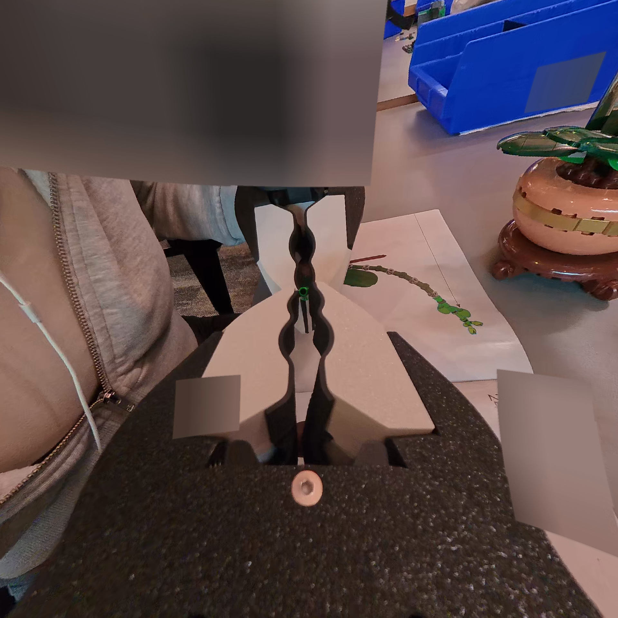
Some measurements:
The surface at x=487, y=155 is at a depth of 33.3 cm.
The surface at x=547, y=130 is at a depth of 13.5 cm.
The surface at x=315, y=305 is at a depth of 12.5 cm.
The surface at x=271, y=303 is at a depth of 11.1 cm.
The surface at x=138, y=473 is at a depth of 5.5 cm.
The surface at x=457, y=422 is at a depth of 6.5 cm.
